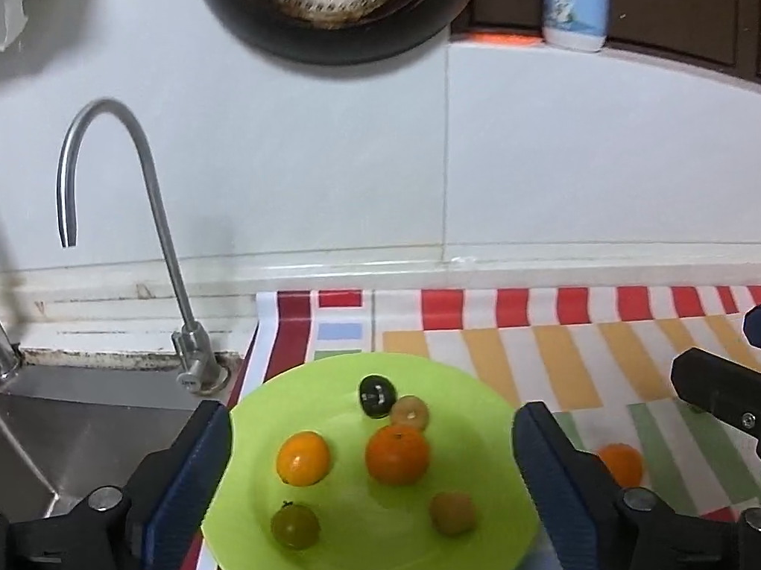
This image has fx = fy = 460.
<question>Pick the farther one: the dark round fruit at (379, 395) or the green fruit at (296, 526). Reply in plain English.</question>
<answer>Of the dark round fruit at (379, 395) and the green fruit at (296, 526), the more remote from the camera is the dark round fruit.</answer>
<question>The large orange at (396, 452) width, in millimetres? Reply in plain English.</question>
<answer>The width of the large orange at (396, 452) is 40 millimetres.</answer>
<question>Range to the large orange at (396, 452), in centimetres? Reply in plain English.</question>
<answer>The large orange at (396, 452) is at a depth of 26.5 centimetres.</answer>
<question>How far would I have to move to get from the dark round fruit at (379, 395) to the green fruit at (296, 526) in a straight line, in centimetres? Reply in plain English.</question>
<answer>The Euclidean distance from the dark round fruit at (379, 395) to the green fruit at (296, 526) measures 11.4 centimetres.</answer>
